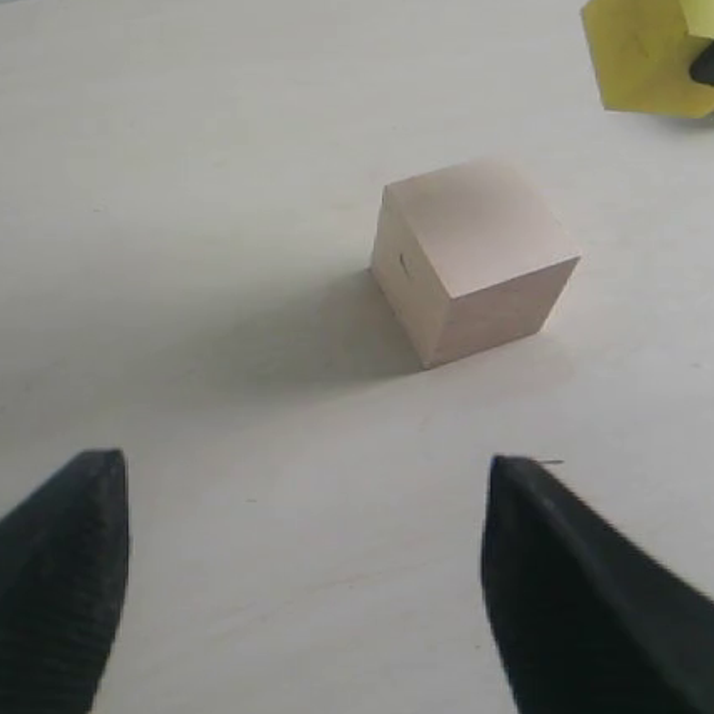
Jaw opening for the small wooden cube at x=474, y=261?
approx. 11 centimeters
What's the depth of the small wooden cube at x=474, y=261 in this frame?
approx. 43 centimeters
